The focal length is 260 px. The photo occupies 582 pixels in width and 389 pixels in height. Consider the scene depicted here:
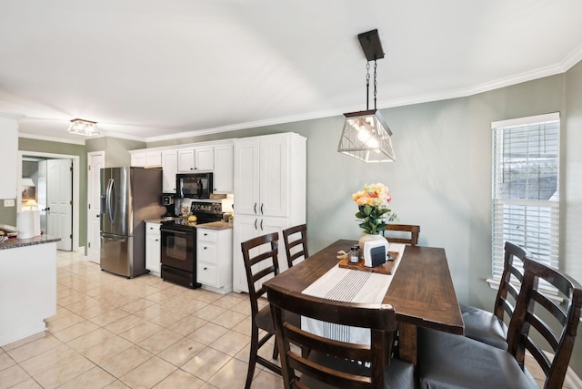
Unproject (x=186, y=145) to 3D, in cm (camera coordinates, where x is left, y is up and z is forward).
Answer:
(169, 80, 426)

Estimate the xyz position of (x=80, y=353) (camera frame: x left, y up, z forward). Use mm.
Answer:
(1856, -1395, 2307)

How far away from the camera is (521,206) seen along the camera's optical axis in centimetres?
236

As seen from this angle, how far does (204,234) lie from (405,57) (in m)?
3.12

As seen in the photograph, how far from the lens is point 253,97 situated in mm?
2889

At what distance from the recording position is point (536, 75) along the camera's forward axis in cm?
225

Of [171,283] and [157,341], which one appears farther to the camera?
[171,283]

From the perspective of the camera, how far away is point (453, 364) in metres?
1.31

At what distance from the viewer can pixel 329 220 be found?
3.37m

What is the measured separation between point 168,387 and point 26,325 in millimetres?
1827

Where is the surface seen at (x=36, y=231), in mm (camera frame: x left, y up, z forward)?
(2773, -407, 2855)

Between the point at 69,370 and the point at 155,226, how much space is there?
7.61ft

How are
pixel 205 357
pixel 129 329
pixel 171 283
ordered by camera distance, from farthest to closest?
pixel 171 283 > pixel 129 329 > pixel 205 357

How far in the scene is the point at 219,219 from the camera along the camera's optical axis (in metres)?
4.20

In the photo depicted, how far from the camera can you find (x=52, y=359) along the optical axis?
222cm

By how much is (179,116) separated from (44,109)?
63.6 inches

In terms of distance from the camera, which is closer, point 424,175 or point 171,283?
point 424,175

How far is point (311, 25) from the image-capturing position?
164 centimetres

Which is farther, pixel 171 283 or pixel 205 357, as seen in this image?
pixel 171 283

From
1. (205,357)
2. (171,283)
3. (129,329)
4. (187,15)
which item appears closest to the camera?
(187,15)

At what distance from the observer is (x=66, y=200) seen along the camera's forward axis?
5559 millimetres

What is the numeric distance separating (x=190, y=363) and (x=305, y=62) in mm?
2652

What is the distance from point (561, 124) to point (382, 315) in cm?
252
